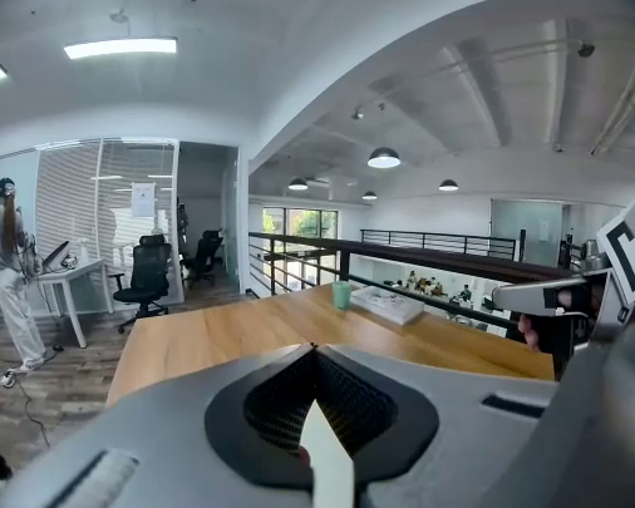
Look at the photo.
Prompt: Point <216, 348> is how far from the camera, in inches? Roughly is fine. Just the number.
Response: 18

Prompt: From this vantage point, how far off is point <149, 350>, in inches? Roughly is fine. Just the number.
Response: 15

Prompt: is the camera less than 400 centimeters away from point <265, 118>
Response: yes

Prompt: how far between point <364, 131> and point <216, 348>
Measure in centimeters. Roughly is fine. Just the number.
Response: 486

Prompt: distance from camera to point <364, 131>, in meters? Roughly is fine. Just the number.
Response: 3.91

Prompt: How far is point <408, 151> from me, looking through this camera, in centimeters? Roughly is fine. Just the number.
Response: 476

